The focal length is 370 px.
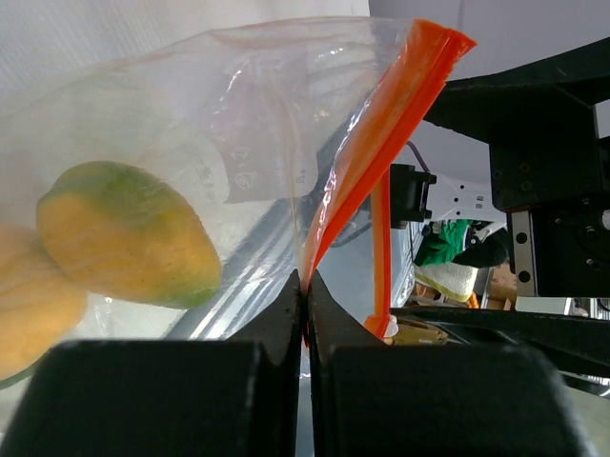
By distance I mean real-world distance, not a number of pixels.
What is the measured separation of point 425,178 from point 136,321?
0.38 meters

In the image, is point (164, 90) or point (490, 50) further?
point (490, 50)

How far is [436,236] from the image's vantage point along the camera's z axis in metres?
1.49

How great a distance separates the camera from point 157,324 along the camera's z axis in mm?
339

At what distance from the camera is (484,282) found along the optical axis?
420.8 centimetres

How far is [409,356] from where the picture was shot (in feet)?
0.11

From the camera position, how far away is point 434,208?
1.664 ft

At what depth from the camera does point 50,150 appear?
0.24 m

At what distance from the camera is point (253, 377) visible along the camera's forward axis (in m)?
0.04

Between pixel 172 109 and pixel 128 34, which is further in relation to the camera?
pixel 172 109

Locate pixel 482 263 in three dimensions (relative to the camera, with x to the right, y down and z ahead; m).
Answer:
(0.776, 0.170, 1.606)

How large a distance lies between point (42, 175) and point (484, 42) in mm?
683

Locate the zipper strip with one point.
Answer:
(381, 133)

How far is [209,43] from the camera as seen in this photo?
33.0cm

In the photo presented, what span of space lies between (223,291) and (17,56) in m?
0.27

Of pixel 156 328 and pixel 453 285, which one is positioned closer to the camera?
pixel 156 328

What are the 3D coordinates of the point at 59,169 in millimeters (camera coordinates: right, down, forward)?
(-163, -36, 247)

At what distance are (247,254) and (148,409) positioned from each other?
0.41 meters
